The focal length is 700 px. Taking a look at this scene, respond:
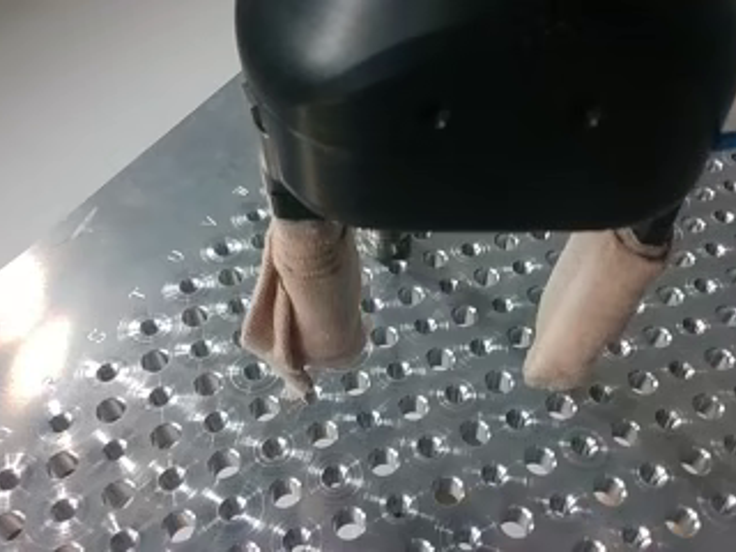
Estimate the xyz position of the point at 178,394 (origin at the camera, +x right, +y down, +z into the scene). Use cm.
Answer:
(-5.6, 3.5, 21.2)

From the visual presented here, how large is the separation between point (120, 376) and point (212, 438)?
0.038m

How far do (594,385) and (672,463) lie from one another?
32 millimetres

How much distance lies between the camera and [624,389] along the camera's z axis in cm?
20.9

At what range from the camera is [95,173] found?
289mm

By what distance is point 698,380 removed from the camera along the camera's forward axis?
211 mm

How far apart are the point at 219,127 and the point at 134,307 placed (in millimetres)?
101

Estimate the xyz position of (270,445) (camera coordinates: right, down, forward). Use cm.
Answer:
(-2.8, 4.8, 20.0)

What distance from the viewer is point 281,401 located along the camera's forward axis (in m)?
0.210

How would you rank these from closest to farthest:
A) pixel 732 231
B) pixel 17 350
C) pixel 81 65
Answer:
pixel 17 350
pixel 732 231
pixel 81 65

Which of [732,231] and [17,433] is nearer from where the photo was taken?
[17,433]

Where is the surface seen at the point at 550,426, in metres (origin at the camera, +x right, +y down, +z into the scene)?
(0.054, 0.044, 0.201)

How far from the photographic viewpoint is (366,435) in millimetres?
201

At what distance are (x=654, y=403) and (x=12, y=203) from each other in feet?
0.793

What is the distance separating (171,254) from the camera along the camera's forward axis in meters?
0.253

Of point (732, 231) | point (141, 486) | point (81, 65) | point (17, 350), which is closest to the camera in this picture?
point (141, 486)

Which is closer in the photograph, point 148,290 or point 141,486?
point 141,486

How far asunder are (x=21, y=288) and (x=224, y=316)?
0.227 ft

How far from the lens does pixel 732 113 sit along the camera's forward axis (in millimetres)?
307

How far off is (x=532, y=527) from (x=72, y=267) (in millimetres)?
174

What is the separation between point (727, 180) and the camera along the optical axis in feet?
0.905

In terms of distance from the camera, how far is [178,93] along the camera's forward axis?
32.9 cm

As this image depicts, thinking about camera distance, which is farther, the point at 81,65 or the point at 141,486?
the point at 81,65
